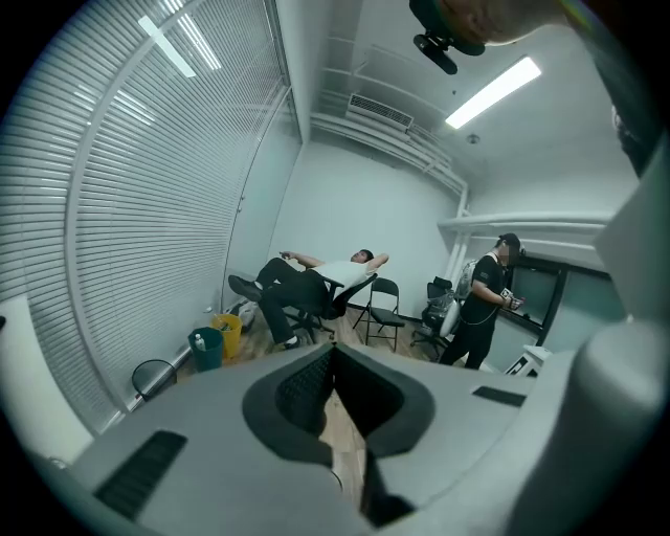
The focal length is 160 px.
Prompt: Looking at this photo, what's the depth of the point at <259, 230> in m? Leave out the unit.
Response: 1.63

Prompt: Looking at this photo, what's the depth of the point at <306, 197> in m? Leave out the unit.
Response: 2.18

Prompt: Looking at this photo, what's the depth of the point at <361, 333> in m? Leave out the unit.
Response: 1.92

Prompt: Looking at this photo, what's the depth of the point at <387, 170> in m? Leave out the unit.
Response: 2.28

